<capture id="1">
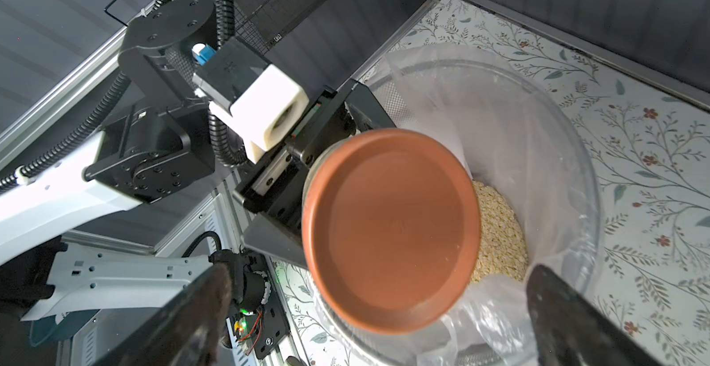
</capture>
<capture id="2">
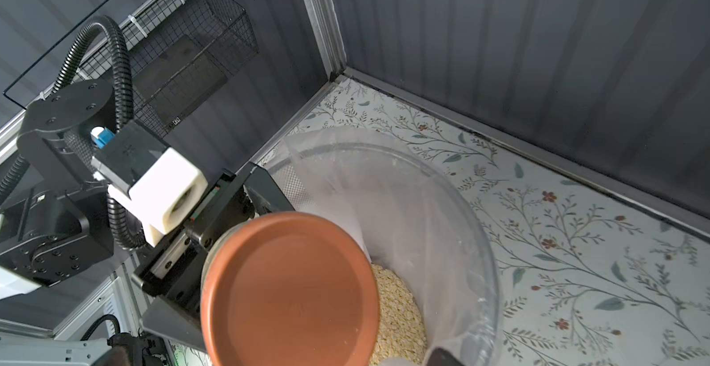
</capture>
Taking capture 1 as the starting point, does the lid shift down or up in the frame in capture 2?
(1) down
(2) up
1
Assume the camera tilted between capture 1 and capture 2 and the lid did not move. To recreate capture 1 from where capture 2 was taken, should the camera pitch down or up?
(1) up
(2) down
2
